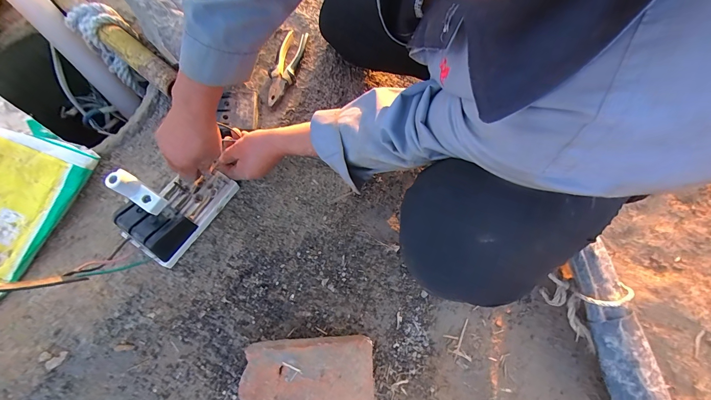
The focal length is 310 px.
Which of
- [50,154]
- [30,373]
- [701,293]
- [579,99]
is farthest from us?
[701,293]

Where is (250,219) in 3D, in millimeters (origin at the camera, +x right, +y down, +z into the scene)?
(-191, 36, 568)

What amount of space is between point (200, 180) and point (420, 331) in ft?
1.60

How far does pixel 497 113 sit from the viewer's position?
14.5cm

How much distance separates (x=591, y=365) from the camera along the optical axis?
586mm

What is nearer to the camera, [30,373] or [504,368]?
[30,373]

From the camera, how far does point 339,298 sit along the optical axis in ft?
1.93

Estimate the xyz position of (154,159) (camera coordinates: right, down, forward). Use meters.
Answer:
(-0.386, -0.078, 0.602)

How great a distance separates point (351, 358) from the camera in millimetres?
512

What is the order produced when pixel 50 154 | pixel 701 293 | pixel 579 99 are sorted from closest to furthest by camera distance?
pixel 579 99, pixel 50 154, pixel 701 293

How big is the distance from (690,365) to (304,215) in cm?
77.0

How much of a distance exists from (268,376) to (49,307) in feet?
1.21

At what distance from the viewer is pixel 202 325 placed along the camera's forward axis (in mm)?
532

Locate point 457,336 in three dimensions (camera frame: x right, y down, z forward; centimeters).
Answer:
(19.6, 26.2, 60.0)

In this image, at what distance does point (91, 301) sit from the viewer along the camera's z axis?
50.3 cm

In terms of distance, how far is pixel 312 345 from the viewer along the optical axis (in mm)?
507

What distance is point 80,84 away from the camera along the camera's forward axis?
2.826ft

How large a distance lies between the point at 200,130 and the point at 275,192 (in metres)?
0.17

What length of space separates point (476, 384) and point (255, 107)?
652mm

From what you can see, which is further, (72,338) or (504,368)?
(504,368)

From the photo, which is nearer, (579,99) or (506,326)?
(579,99)

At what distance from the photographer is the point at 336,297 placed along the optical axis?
1.930ft

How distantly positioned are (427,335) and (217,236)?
0.43 metres
